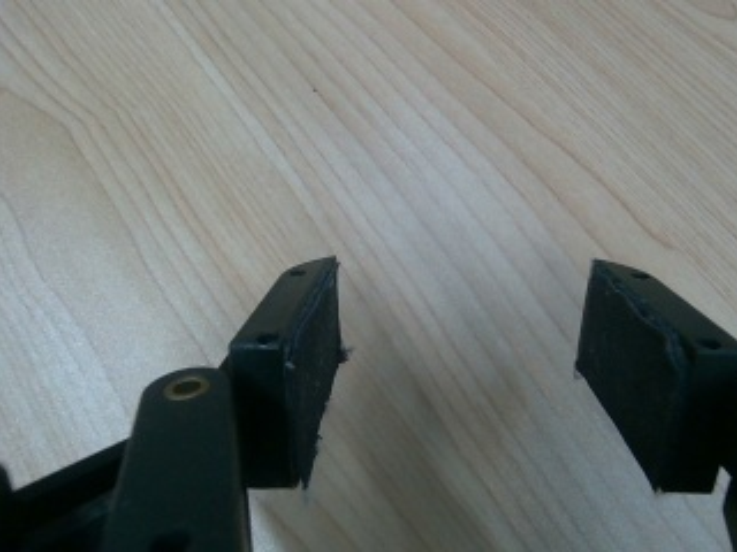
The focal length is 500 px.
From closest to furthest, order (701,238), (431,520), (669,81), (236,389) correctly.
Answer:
(236,389)
(431,520)
(701,238)
(669,81)

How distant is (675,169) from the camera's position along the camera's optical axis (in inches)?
5.77

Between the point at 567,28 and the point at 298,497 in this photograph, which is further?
the point at 567,28

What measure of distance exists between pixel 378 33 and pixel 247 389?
134mm

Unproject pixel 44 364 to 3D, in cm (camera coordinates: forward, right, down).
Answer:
(12.2, -7.4, 2.0)

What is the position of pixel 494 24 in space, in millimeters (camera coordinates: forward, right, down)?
(166, 43, -86)

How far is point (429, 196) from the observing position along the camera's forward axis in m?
0.14

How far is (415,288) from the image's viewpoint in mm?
131

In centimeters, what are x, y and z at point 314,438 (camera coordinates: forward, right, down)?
(8.2, -0.9, 2.6)

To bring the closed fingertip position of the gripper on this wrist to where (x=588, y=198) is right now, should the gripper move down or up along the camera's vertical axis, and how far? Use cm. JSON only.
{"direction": "up", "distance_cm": 2.9}

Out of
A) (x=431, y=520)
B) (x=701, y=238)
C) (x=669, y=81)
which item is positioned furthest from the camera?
(x=669, y=81)

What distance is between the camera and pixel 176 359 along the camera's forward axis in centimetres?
12.3

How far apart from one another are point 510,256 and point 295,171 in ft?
0.21

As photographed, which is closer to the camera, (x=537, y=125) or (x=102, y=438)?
(x=102, y=438)

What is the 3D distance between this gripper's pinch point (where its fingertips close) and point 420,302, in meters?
0.02

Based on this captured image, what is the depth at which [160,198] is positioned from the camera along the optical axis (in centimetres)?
13.8

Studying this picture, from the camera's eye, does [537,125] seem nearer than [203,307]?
No

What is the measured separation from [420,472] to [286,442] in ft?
0.17

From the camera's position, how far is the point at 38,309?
12.6 centimetres

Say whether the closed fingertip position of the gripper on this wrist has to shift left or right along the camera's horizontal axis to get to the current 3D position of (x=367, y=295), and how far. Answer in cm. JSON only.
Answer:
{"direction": "left", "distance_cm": 1.9}

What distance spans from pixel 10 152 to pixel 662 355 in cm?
16.3

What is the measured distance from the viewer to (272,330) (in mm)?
71

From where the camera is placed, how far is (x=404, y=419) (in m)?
0.12

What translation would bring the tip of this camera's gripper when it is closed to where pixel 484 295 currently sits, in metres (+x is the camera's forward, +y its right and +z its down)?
(0.019, 0.012, -0.001)

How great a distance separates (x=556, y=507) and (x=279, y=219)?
0.10 m

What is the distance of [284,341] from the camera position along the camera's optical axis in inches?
2.71

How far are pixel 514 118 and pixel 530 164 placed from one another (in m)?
0.02
